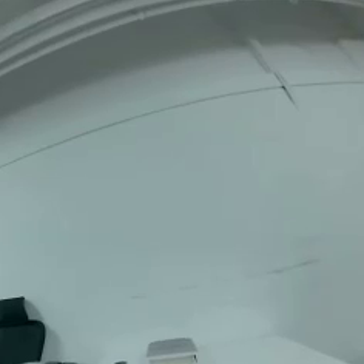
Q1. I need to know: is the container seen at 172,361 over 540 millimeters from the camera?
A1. yes

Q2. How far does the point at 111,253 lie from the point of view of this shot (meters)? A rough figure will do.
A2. 1.20 meters

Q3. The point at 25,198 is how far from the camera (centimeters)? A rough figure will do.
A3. 130 centimeters

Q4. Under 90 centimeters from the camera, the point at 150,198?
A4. no

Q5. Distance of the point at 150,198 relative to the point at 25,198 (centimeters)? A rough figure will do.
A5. 83 centimeters

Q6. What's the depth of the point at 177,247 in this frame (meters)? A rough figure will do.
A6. 1.25 meters

